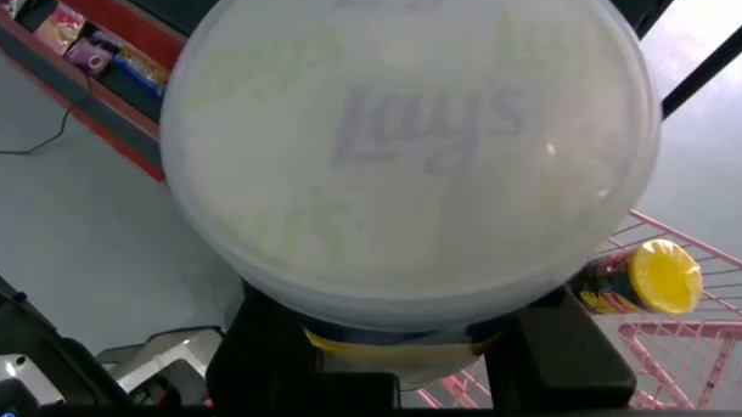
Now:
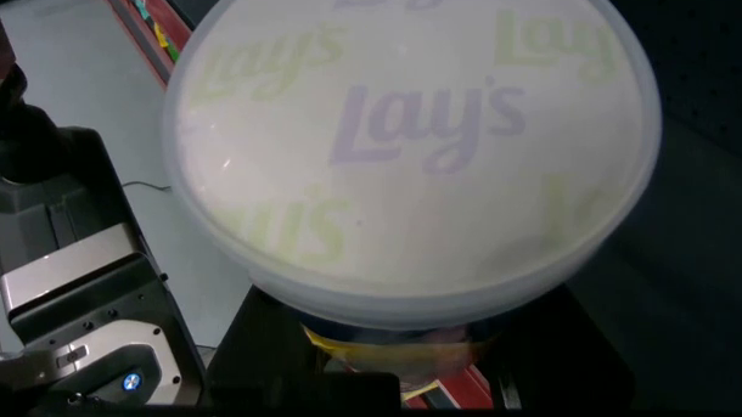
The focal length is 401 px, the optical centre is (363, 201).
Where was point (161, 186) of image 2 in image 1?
[24, 150]
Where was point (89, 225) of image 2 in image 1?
out of view
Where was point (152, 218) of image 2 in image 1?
[24, 185]
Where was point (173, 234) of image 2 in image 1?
[53, 194]
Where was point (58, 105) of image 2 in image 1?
out of view
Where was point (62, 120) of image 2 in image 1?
out of view
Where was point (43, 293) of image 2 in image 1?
out of view
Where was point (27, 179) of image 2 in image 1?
out of view
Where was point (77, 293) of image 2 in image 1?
out of view
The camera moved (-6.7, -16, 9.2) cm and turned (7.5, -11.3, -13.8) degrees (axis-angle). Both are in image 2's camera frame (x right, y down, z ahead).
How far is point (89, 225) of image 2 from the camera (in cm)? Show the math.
Match in image 1: out of view, so can't triangulate
Estimated depth ≈ 50.5 cm
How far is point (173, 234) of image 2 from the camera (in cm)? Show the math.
Match in image 1: (53, 194)
Lens distortion: small
Without the rotation = (53, 194) rotated by (-7.5, 11.3, 13.8) degrees = (167, 188)
Shift in y = 188 - 234 = -46 px
Pixels from centre = 188 - 201 = -13 px
Depth = (focal length · move down - pixels from centre · move ahead) / shift = (401 · (-16) - (-13) · 9.2) / (-46) = (-6416 - (-119.6)) / (-46) = -6296.4 / (-46) = 136.9 cm
